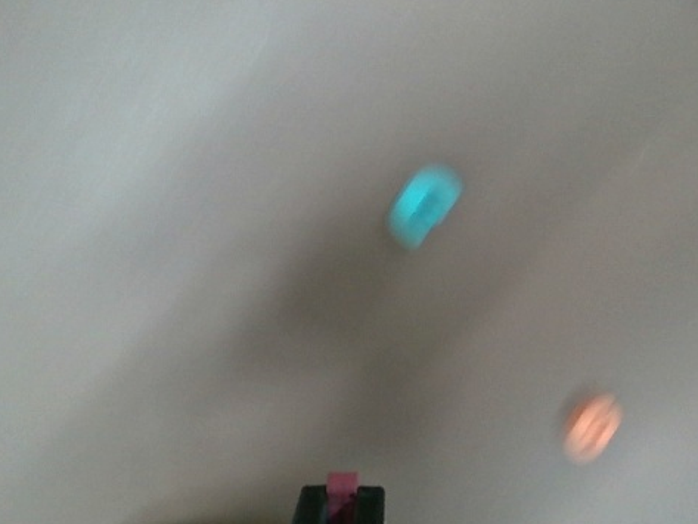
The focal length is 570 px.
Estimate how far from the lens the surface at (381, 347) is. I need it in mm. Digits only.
267
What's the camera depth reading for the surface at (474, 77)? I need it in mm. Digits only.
249
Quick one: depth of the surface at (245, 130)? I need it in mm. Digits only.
238
